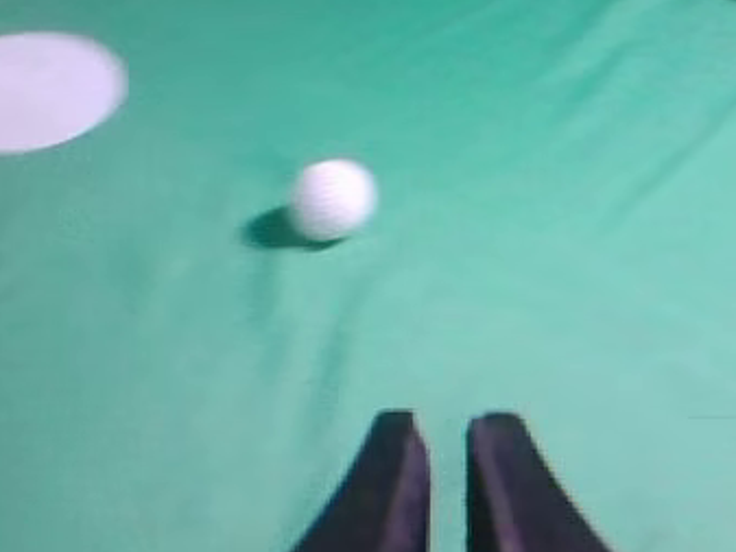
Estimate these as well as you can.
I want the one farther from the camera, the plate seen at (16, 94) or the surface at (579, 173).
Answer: plate seen at (16, 94)
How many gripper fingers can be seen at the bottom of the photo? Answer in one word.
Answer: Two
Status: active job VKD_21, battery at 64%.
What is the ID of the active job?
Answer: It is VKD_21
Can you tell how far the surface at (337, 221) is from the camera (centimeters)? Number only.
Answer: 54.2
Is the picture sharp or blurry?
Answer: The picture is blurry, with soft edges and little fine detail.
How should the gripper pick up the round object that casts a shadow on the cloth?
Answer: Close gently around its middle
